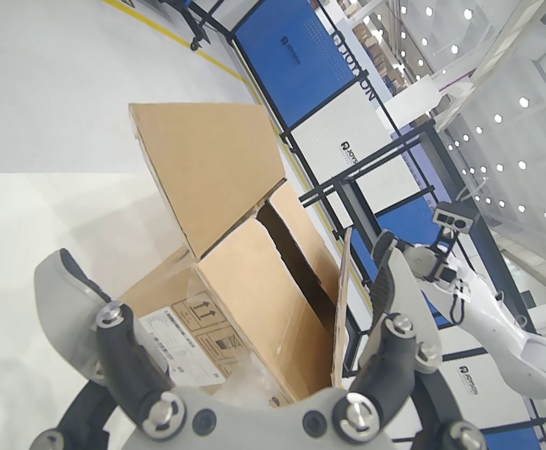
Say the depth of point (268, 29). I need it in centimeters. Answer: approximately 323.3 centimeters
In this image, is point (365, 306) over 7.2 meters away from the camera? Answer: nope
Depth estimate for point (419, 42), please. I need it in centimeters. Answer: approximately 527.7 centimeters
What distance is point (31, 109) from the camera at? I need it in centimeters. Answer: approximately 93.1 centimeters
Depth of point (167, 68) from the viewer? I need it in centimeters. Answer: approximately 191.2 centimeters
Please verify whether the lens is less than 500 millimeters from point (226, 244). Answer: yep
